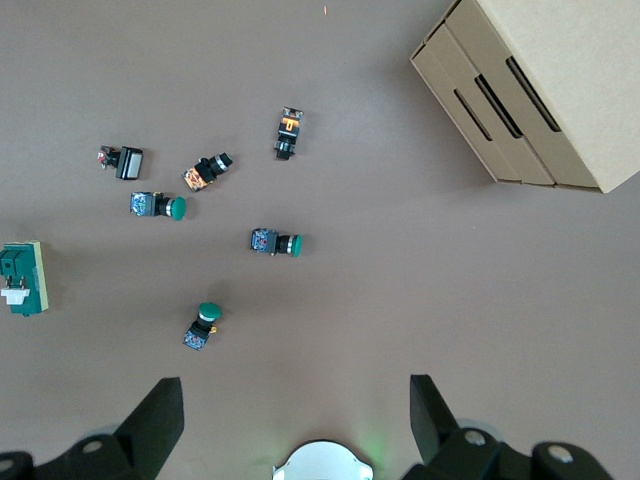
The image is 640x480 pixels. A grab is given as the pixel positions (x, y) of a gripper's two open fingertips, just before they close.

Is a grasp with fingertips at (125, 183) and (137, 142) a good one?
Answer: Yes

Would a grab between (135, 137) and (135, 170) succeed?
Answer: No

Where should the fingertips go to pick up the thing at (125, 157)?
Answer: [[130, 184], [136, 143]]

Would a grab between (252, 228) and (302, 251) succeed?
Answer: Yes

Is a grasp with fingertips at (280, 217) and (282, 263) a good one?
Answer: Yes

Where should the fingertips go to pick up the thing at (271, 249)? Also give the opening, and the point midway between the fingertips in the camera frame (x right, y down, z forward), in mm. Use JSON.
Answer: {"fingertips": [[275, 256], [279, 223]], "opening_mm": 56, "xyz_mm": [-74, -2, 641]}

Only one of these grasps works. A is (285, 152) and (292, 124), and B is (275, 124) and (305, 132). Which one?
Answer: B

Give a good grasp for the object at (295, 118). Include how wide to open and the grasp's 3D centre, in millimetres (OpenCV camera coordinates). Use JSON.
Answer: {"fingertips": [[273, 132], [304, 138]], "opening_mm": 49, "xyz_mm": [-52, -166, 607]}

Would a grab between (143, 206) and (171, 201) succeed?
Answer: No

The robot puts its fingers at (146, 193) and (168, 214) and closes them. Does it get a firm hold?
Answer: No

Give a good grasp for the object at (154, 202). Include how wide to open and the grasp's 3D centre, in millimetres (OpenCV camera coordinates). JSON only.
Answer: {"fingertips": [[160, 220], [162, 187]], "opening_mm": 55, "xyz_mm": [-263, -61, 630]}

